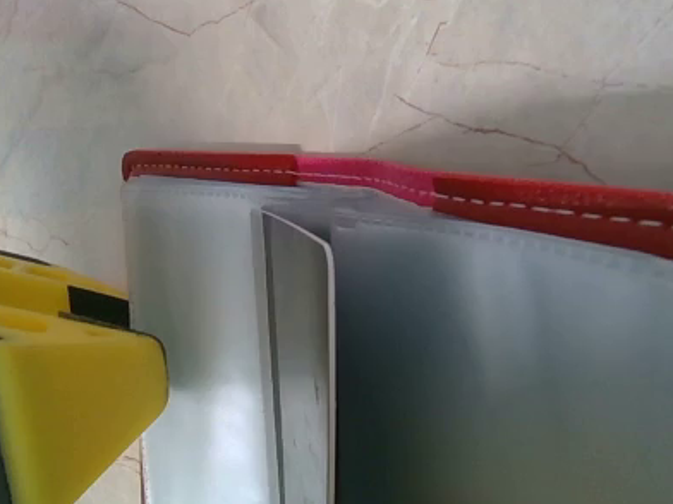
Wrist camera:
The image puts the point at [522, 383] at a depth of 88 mm.
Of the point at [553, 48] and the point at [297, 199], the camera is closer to the point at [553, 48].
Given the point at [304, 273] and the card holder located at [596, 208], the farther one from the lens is the point at [304, 273].
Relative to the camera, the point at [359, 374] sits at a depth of 113 mm.
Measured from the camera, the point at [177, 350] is 153 mm away.
